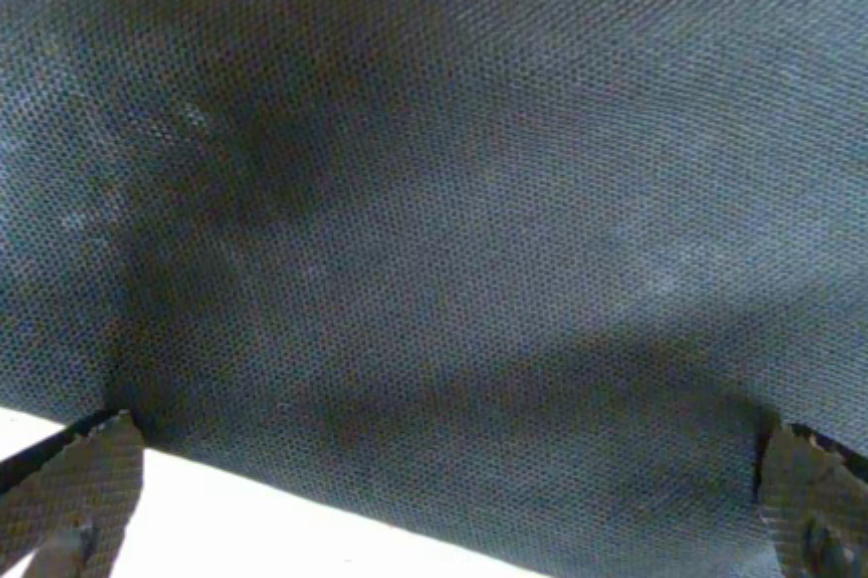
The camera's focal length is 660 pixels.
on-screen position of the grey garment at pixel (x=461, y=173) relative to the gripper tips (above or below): above
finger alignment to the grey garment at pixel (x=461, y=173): 0.1 centimeters right, then 3.5 centimeters up
